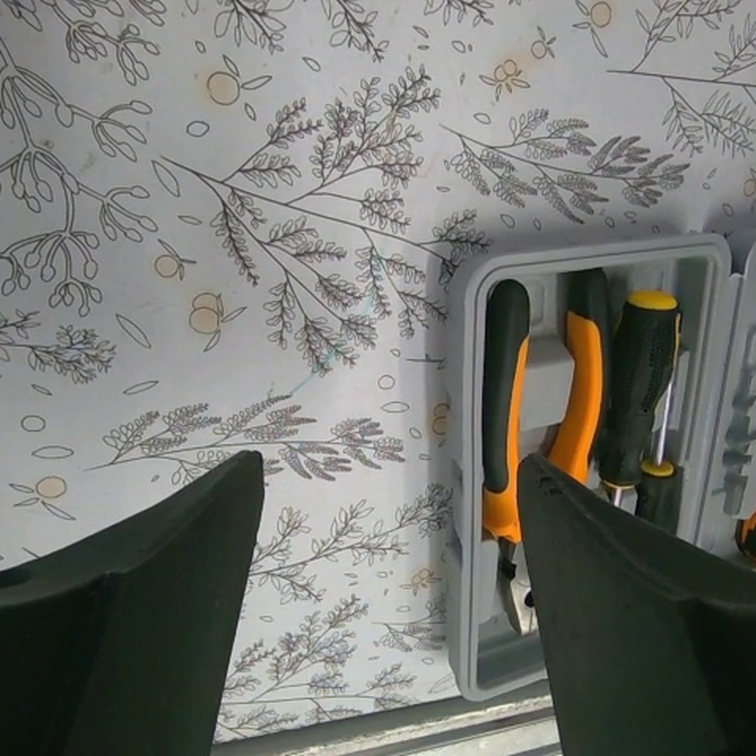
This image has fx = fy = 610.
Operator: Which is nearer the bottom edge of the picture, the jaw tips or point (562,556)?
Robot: Point (562,556)
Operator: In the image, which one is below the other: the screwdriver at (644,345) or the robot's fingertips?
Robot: The robot's fingertips
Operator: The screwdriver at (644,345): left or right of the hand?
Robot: Right
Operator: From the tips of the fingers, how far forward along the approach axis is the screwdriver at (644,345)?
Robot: 3 inches
